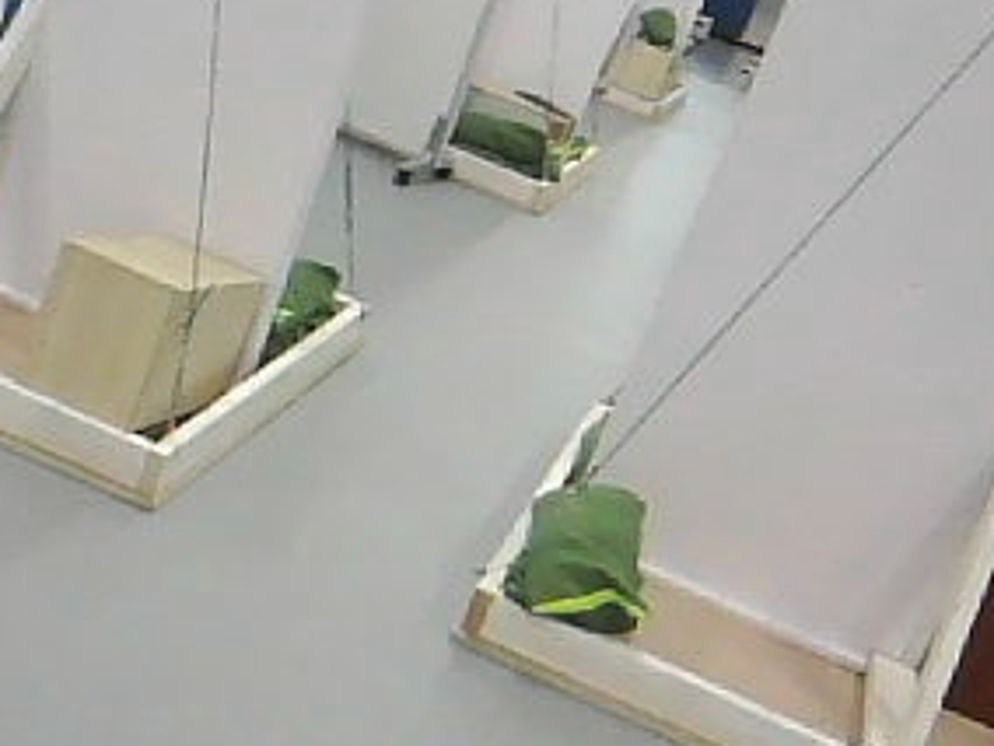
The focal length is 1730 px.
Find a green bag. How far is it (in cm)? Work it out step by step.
Pixel: (579, 572)
Opposite edges: (516, 558), (638, 558)
Size in pixels = 638 − 516 = 122 px
Actual size ≈ 18.3 cm
Distance from the camera = focal length × actual size ÷ size in pixels = 1730 × 18.3 ÷ 122 = 259.5 cm
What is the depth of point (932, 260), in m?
2.643
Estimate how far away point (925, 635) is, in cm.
280.0
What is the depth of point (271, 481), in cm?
283.2
